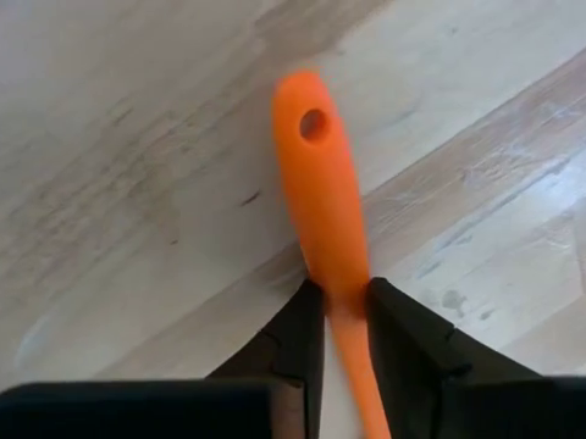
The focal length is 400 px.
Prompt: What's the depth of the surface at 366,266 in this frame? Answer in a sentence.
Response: The depth of the surface at 366,266 is 9.8cm.

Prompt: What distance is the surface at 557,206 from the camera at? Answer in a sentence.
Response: The estimated depth of the surface at 557,206 from the camera is 11.6cm.

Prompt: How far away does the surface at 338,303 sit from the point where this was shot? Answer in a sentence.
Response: From the viewpoint of this photo, the surface at 338,303 is 9.8cm away.

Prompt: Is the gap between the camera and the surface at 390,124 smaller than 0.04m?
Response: no

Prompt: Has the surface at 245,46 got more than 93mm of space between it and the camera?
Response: no

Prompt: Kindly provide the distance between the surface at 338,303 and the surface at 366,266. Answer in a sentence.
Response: A straight line from the surface at 338,303 to the surface at 366,266 would be 1.1cm long.

